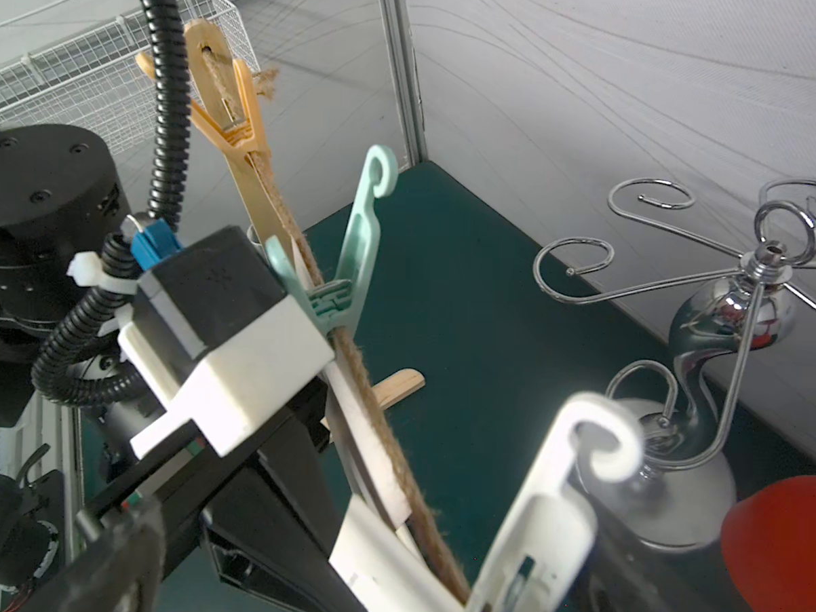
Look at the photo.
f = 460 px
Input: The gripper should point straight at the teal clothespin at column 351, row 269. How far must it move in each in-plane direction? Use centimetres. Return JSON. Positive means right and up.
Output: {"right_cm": -0.3, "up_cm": 2.2}
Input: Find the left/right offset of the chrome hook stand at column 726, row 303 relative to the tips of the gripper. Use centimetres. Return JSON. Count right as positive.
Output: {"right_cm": 23.3}
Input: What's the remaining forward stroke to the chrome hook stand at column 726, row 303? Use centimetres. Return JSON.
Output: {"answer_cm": 18.9}
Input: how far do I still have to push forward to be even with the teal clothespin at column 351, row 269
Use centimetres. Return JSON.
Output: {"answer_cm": 6.6}
